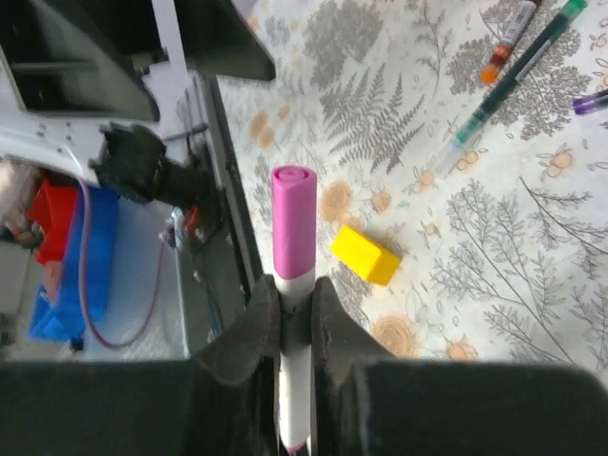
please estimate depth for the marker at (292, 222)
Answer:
Approximately 11.4 cm.
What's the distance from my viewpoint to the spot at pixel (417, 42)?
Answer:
Approximately 37.7 cm.
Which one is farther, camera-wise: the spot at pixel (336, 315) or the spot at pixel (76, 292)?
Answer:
The spot at pixel (76, 292).
